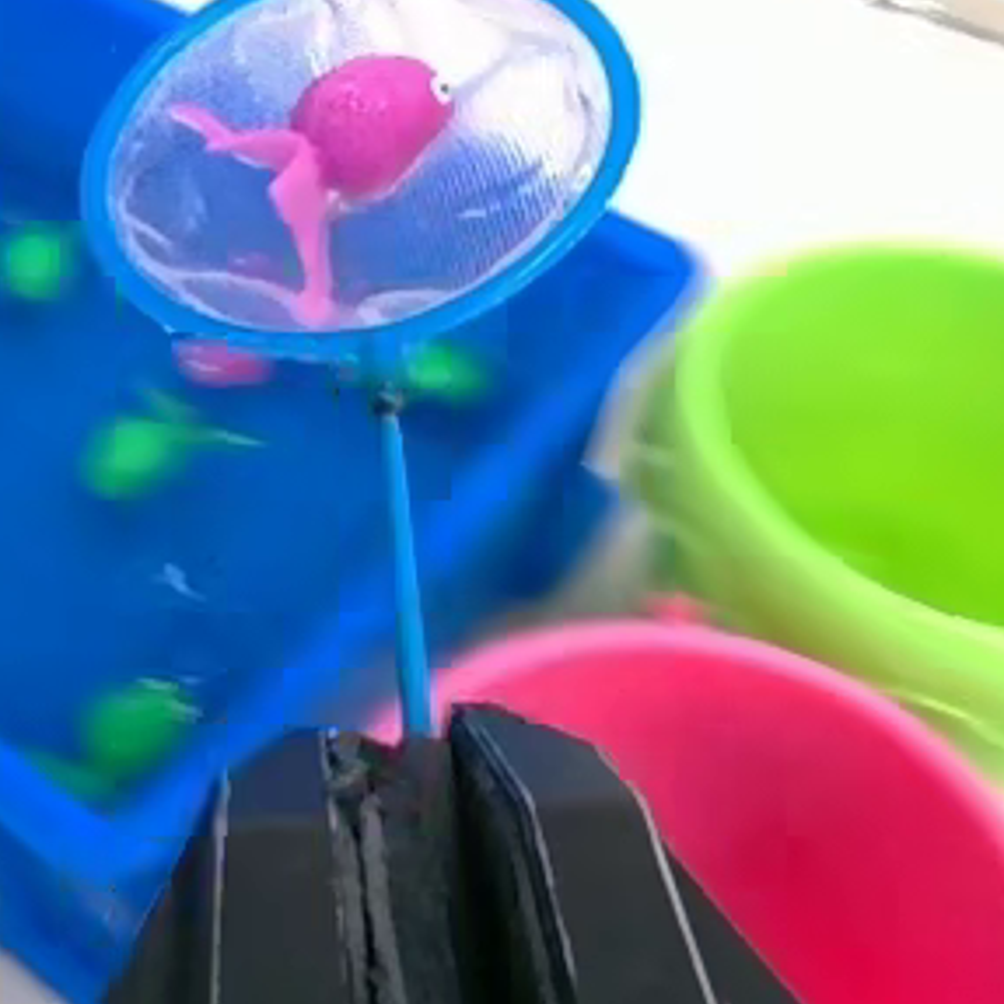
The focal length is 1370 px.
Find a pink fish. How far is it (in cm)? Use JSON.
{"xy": [365, 117], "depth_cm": 18.8}
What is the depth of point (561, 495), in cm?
29.3
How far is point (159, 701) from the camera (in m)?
0.287
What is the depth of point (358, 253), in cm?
18.1
